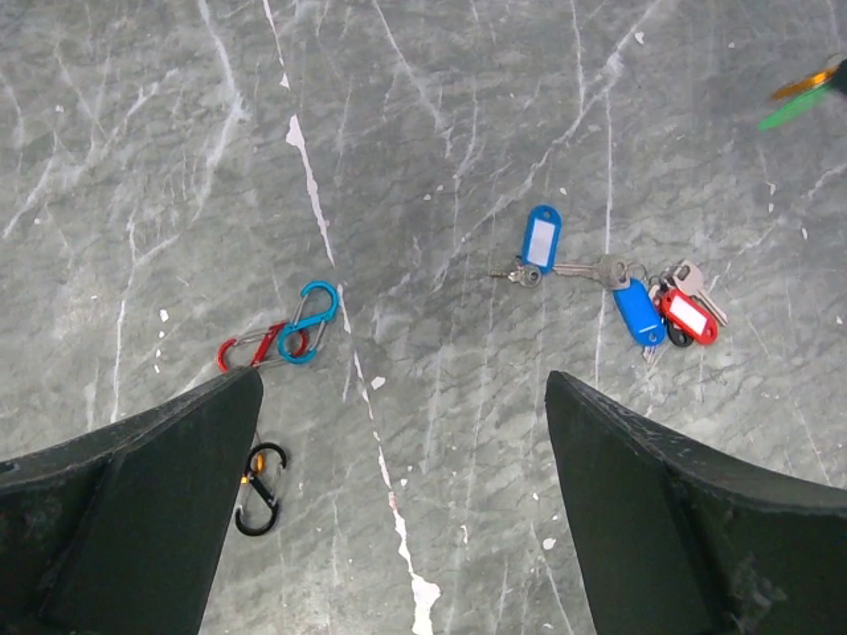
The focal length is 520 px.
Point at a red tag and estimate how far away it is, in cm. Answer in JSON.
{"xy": [678, 307], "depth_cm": 34.1}
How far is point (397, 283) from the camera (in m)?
0.321
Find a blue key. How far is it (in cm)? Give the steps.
Pixel: (642, 318)
Opposite edges: (627, 289), (655, 346)
Size in the image = sqrt((655 - 627)^2 + (346 - 289)^2) = 64 px
True size ≈ 4.1 cm
Depth = focal length * true size / size in the image = 520 * 4.1 / 64 = 33.3 cm
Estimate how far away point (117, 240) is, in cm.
29.9
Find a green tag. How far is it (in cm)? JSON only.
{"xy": [807, 99], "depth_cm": 39.3}
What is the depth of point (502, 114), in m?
0.351
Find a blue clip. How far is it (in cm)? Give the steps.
Pixel: (322, 318)
Opposite edges: (288, 361), (329, 284)
Size in the image = sqrt((329 - 288)^2 + (361 - 284)^2) = 87 px
True size ≈ 5.2 cm
Depth = focal length * true size / size in the image = 520 * 5.2 / 87 = 31.1 cm
